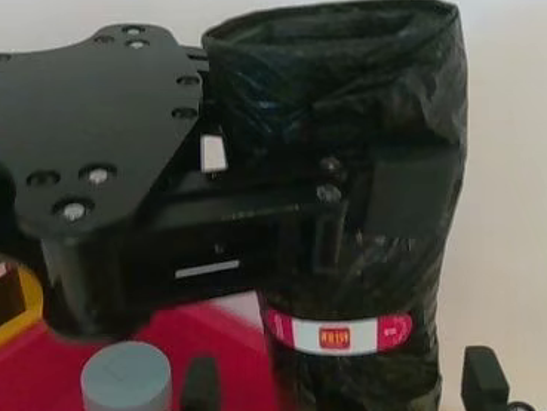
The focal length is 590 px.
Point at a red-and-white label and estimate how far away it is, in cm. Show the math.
Location: (366, 336)
Edge pixels: (268, 330), (409, 336)
Apparent size = √((409 − 268)² + (336 − 330)²) = 141 px
True size ≈ 3.3 cm
Distance from the camera = focal length × true size ÷ apparent size = 590 × 3.3 ÷ 141 = 13.8 cm
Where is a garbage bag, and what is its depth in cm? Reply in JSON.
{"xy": [323, 79], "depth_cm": 9.7}
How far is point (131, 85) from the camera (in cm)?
14.0
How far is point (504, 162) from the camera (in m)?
0.27
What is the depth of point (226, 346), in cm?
39.5
